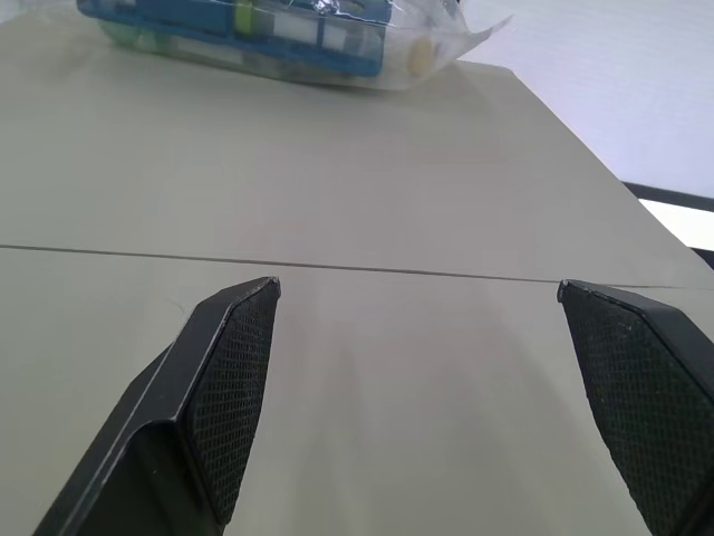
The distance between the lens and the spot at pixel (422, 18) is 39 cm.
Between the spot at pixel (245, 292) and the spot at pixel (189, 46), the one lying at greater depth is the spot at pixel (189, 46).
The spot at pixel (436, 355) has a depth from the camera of 17 cm.
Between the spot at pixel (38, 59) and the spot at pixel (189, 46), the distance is 12 cm.
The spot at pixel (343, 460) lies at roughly 13 cm from the camera.
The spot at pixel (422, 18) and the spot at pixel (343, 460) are 39 cm apart.
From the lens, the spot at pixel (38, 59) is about 34 cm away.
